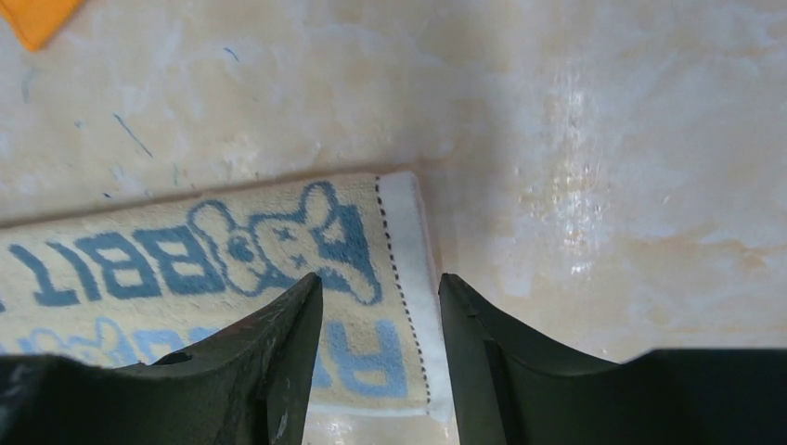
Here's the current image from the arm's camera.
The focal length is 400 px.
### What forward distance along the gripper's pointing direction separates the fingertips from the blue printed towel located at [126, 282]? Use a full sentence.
Along the gripper's pointing direction, the blue printed towel located at [126, 282] lies ahead of the fingertips by 3.5cm.

